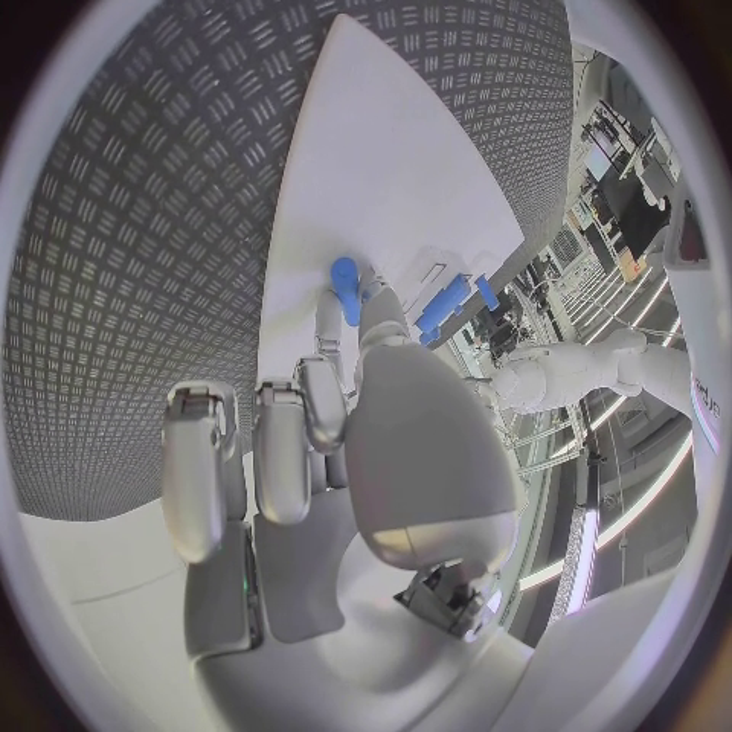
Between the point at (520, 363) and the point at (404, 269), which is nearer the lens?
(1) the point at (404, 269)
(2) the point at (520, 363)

1

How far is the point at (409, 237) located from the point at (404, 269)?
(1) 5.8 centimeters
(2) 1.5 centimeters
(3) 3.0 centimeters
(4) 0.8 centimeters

3

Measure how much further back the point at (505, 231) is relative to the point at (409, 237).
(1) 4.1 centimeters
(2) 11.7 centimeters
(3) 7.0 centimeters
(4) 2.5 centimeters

3

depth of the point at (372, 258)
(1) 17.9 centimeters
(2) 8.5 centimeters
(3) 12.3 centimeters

3

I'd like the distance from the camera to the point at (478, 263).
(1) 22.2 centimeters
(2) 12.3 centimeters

1

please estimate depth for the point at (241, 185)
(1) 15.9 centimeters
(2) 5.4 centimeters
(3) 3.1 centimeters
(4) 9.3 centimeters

2

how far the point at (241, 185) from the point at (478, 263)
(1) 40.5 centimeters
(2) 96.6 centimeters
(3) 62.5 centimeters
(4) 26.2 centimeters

4

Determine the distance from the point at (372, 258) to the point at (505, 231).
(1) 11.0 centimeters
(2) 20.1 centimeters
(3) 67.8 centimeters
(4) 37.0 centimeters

2

